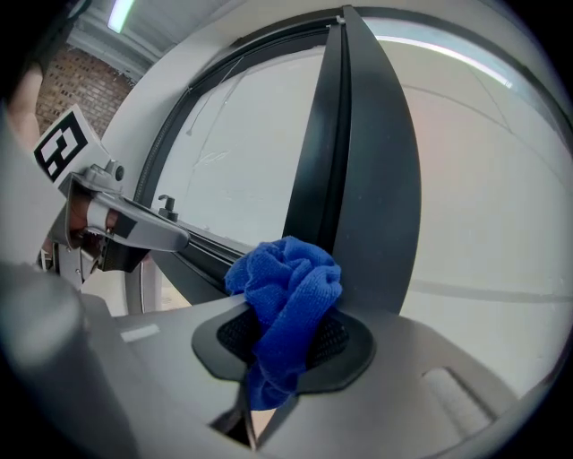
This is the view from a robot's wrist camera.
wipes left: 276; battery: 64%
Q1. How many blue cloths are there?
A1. One.

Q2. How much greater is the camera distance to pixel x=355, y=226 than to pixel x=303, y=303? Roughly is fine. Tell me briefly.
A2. 36mm.

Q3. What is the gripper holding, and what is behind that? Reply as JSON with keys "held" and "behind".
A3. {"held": "blue cloth", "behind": "dark upright post between glass panes"}

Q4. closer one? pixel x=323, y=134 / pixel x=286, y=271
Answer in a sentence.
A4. Pixel x=286, y=271 is closer.

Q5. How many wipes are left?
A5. There are 276 wipes left.

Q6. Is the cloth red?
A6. No, it's blue.

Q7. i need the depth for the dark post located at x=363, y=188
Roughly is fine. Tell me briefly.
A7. 103mm.

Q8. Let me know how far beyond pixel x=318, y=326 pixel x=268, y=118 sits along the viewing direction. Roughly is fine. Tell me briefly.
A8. 207mm farther.

